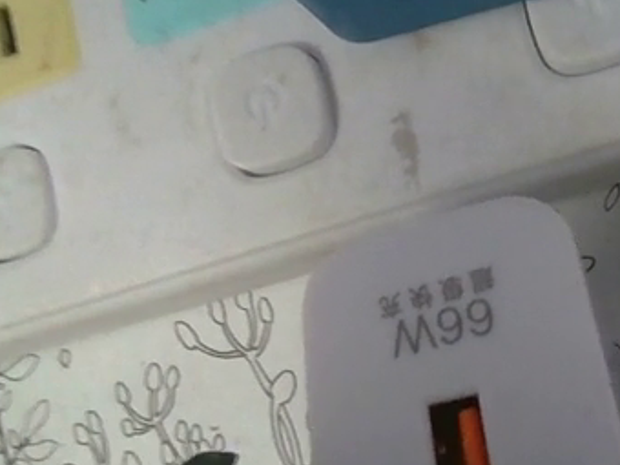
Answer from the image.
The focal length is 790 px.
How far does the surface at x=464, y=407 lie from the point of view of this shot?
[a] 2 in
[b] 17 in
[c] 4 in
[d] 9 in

a

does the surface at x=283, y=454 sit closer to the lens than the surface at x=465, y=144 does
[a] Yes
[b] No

b

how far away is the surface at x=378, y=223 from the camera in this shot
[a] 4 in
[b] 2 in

a

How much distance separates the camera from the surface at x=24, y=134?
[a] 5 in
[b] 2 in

a

